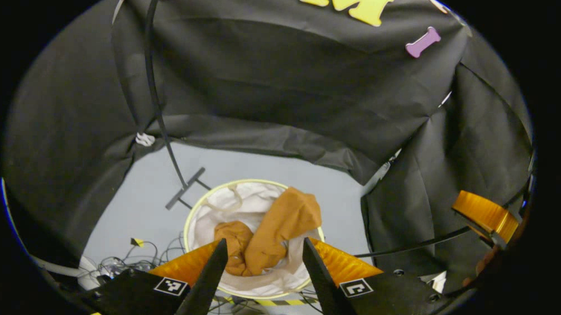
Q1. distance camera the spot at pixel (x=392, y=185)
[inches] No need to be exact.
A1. I'd estimate 32 inches.

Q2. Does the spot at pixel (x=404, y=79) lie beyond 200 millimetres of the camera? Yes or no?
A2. Yes.

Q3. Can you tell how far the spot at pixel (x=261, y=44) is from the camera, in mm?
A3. The spot at pixel (x=261, y=44) sits about 507 millimetres away.

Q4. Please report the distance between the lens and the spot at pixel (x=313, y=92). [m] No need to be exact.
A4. About 0.69 metres from the camera.

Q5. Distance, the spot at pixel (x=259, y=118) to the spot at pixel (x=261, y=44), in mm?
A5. Roughly 406 millimetres.

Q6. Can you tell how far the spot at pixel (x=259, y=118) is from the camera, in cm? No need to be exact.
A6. Roughly 83 centimetres from the viewpoint.

